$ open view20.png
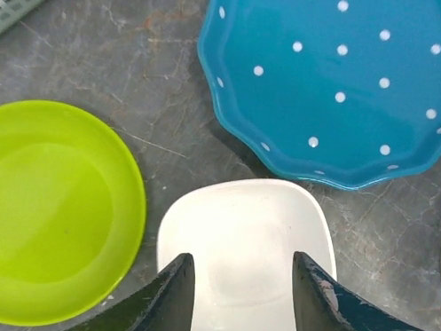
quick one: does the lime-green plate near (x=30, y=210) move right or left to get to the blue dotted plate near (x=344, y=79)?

right

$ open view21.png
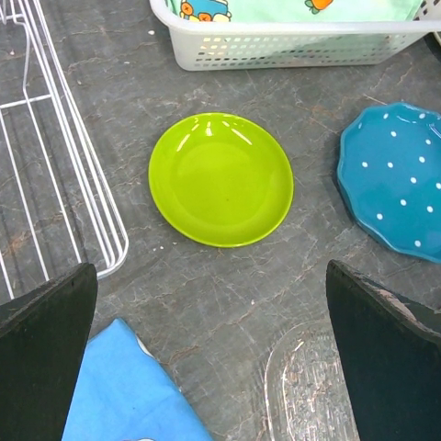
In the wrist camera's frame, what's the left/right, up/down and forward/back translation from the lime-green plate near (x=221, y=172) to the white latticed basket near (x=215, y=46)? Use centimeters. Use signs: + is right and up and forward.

[-0.6, 12.6, -1.9]

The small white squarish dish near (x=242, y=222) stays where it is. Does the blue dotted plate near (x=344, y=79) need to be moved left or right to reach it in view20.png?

left

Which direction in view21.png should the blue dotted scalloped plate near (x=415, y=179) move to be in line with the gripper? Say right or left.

left

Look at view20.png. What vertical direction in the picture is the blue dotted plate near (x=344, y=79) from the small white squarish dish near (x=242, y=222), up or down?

up

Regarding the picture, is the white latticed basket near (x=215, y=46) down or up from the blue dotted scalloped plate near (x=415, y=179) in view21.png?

up

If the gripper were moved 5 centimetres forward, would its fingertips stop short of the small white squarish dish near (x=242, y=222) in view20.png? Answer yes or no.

Yes

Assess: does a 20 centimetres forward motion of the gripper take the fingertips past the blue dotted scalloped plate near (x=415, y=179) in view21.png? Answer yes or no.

No

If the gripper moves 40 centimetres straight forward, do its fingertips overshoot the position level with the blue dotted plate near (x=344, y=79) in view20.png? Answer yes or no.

Yes

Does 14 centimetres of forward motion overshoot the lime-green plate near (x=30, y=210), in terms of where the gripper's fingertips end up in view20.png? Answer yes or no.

Yes

